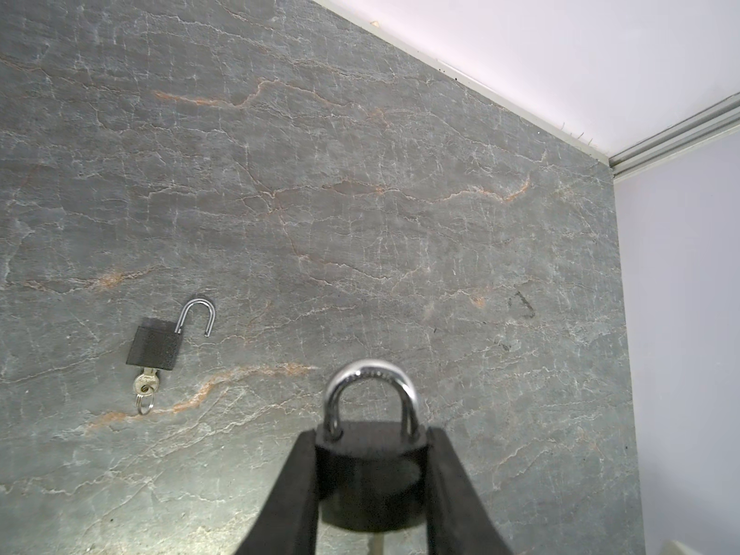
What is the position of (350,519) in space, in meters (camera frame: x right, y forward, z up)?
(-0.005, 0.082, -0.059)

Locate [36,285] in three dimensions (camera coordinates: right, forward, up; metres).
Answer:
(-0.252, 0.231, -0.006)

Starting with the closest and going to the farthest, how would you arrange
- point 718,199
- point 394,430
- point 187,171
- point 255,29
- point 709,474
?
point 394,430 → point 187,171 → point 255,29 → point 709,474 → point 718,199

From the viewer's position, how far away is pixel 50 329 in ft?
0.754

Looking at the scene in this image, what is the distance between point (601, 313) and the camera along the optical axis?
49.9 centimetres

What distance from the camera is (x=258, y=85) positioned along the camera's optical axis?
333mm

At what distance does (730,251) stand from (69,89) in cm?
80.7

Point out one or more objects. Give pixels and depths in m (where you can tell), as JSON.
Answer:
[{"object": "key", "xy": [378, 543]}, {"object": "ring", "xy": [145, 404]}, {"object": "black padlock", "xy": [372, 473], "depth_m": 0.079}]

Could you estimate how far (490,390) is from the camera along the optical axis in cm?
38.3

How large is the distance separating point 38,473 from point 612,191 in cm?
81.2

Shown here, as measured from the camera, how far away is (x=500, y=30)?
1.404ft

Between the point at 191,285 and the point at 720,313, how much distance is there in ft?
2.219

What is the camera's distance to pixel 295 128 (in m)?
0.341

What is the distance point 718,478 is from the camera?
0.416 m

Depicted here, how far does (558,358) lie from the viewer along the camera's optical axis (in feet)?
1.446

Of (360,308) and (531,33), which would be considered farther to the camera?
(531,33)

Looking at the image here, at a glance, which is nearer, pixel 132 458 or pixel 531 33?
pixel 132 458

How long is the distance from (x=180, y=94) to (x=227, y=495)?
1.126 ft
